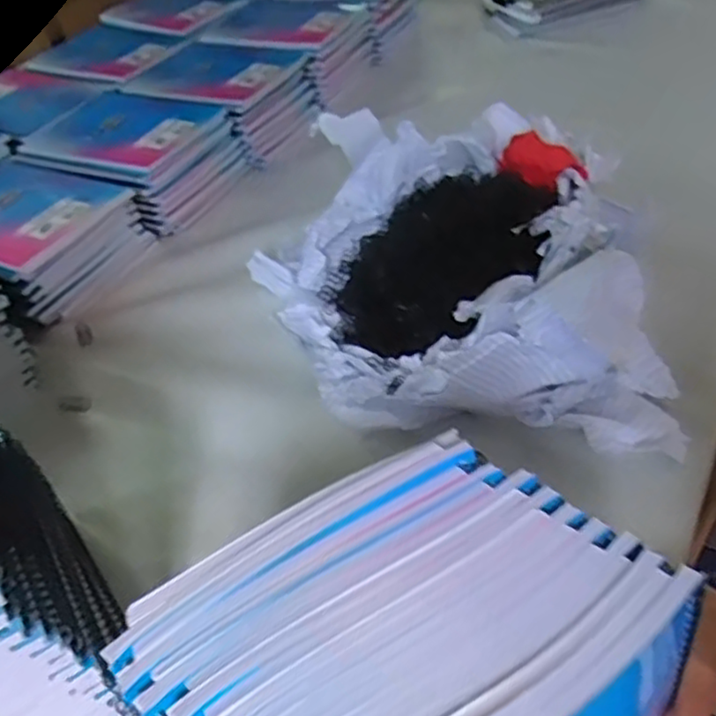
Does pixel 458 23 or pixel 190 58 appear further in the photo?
pixel 458 23

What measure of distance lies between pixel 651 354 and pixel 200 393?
14.46 inches

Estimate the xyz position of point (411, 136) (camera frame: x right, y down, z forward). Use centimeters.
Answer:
(5.0, -20.6, 64.2)

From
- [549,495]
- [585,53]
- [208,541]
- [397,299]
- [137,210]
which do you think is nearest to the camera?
[549,495]

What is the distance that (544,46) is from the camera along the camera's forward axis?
107.4 cm

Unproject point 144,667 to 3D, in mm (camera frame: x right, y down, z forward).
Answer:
(-74, 107, 241)

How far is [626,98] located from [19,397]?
93.2cm

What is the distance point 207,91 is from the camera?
0.86 metres

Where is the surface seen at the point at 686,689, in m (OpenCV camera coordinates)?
(0.139, 0.140, 0.288)

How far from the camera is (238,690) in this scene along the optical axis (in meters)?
0.23

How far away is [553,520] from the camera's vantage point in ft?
0.84

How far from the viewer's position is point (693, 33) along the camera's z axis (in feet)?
3.38

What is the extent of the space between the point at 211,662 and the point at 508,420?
34.1 cm

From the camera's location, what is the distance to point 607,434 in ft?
1.53

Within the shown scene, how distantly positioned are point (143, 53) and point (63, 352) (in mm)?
526

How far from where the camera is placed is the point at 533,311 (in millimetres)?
457

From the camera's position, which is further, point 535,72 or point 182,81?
point 535,72

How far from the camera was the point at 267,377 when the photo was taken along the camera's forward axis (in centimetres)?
59.9

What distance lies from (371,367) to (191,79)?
0.56m

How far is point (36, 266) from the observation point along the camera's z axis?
669mm

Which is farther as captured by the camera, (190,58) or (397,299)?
(190,58)

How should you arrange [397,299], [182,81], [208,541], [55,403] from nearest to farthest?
[208,541], [397,299], [55,403], [182,81]

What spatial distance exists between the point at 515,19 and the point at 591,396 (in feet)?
2.71
